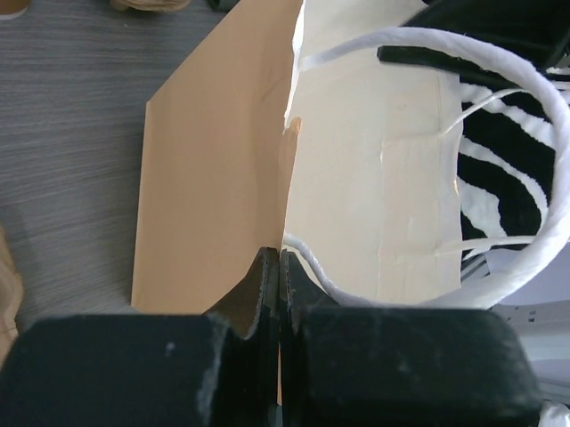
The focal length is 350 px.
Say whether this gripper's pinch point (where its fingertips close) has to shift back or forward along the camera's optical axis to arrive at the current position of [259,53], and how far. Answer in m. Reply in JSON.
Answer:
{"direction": "forward", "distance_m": 0.022}

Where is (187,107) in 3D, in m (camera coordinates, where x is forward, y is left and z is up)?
(0.235, 0.066, 0.073)

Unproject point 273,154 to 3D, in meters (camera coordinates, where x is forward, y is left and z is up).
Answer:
(0.154, 0.005, 0.027)

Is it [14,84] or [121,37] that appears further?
[121,37]

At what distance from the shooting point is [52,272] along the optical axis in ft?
1.029

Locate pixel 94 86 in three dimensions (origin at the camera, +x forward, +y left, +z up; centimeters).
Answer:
(36.2, 20.0, 13.5)

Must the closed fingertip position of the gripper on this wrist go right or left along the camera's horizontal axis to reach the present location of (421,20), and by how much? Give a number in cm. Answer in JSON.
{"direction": "right", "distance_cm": 7.2}

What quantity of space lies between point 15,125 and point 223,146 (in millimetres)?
248

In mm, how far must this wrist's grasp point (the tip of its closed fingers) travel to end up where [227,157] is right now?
72

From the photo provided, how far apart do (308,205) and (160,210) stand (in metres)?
0.114

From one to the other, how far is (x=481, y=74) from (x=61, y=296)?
0.368 metres

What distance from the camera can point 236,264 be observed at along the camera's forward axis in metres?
0.179

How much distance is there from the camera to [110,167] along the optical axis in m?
0.358

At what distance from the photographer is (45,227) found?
316mm

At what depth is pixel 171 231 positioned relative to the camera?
9.79 inches

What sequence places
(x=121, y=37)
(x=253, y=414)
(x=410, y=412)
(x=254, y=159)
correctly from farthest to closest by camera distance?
(x=121, y=37)
(x=254, y=159)
(x=253, y=414)
(x=410, y=412)

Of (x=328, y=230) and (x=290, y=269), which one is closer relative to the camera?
(x=290, y=269)

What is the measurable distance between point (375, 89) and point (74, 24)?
1.041 ft

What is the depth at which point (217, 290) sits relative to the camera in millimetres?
195

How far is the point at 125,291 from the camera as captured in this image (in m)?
0.346

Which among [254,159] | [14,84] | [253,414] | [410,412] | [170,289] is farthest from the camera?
[14,84]

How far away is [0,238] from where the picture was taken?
26.4 centimetres

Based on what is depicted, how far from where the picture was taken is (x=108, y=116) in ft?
1.197

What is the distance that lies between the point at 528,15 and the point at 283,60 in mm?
123

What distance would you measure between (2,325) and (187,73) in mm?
230

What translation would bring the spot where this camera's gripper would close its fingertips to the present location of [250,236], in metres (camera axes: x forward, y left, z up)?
(0.019, 0.013, 0.008)

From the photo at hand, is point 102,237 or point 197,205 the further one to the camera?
point 102,237
